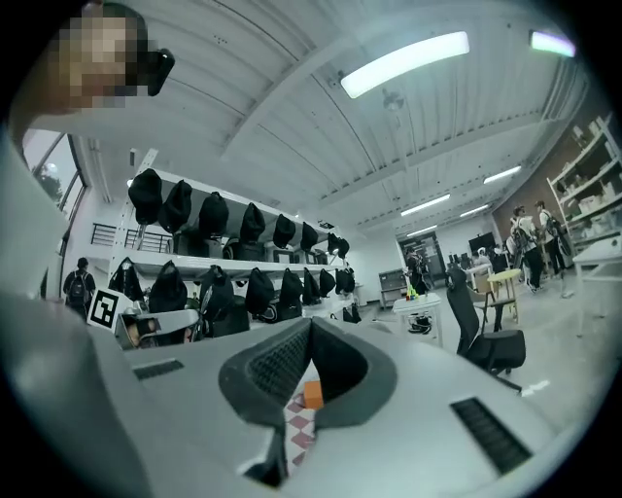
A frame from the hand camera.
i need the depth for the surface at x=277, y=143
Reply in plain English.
The camera is 1.52m from the surface at x=277, y=143.
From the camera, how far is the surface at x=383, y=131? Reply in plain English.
Somewhere near 1.46m.
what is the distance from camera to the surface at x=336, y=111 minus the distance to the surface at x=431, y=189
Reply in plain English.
Approximately -1.54m.
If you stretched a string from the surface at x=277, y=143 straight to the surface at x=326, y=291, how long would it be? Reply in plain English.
Approximately 1.73m.
